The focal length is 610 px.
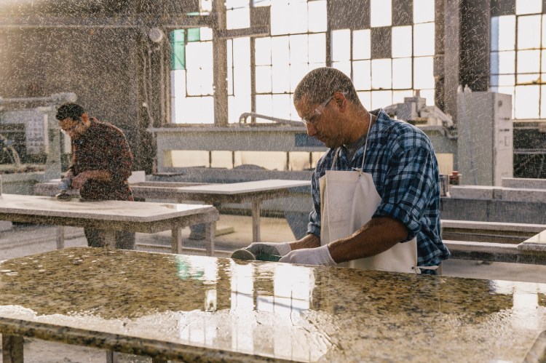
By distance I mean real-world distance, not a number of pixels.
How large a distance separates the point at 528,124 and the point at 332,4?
12.2ft

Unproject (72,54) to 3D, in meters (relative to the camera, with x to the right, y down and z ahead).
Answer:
(-3.77, -2.40, 11.52)

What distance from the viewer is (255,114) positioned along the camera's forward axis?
7.80 metres

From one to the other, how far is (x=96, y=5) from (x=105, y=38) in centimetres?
63

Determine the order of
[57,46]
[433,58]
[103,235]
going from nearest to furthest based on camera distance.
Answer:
1. [103,235]
2. [433,58]
3. [57,46]

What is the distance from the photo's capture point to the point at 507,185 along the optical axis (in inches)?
175

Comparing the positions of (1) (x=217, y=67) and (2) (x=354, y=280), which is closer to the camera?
(2) (x=354, y=280)

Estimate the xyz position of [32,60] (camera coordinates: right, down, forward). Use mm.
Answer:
(-4497, -2272, 11453)

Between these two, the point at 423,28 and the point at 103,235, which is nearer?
the point at 103,235

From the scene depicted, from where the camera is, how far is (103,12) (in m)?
11.2

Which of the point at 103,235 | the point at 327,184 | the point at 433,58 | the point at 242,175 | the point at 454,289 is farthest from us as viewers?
the point at 433,58

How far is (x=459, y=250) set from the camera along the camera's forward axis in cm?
333

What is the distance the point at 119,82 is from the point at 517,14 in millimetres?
6991

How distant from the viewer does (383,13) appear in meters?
9.98

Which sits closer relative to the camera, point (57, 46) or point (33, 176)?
point (33, 176)

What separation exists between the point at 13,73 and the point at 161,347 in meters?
11.7

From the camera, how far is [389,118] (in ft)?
6.48

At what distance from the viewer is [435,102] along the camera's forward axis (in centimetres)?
941

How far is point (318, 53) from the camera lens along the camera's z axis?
412 inches

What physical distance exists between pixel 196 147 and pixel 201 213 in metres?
5.09

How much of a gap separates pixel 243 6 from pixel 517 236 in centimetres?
847

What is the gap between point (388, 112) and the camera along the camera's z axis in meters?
6.55

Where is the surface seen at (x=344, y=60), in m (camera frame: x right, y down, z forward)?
(1.20, -2.03, 10.25)
